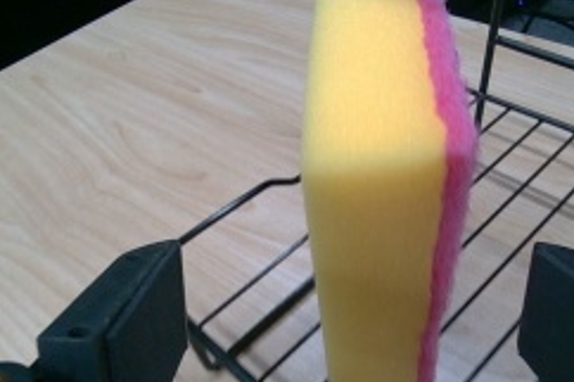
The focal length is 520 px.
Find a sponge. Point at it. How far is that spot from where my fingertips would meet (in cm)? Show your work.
Where the fingertips would meet: pixel (353, 288), depth ≈ 11.2 cm
Sponge: pixel (373, 212), depth ≈ 9.2 cm
Ahead = object depth − fingertip depth = 9.2 − 11.2 = -2.0 cm
Right of the fingertips ≈ 0.2 cm
Down from the fingertips ≈ -1.5 cm
Distance = √(ahead² + right² + down²) = √((-2.0)² + 0.2² + (-1.5)²) = 2.5 cm
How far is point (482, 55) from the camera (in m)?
0.363
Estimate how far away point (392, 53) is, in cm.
9.8
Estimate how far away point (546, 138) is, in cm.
29.6
